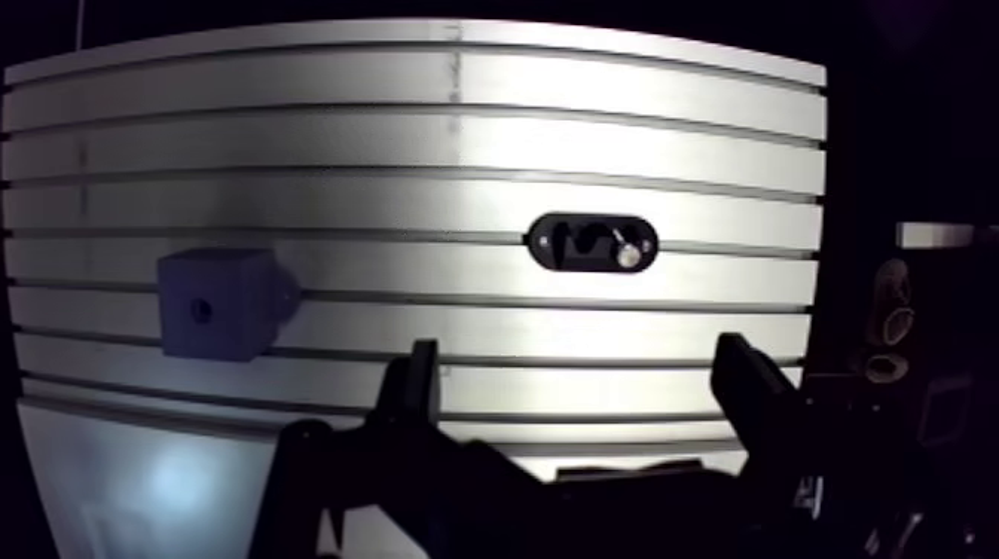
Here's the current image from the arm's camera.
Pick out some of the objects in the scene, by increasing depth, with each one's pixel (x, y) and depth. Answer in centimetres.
purple cube block: [216, 304]; 38.0 cm
metal knob: [628, 256]; 40.2 cm

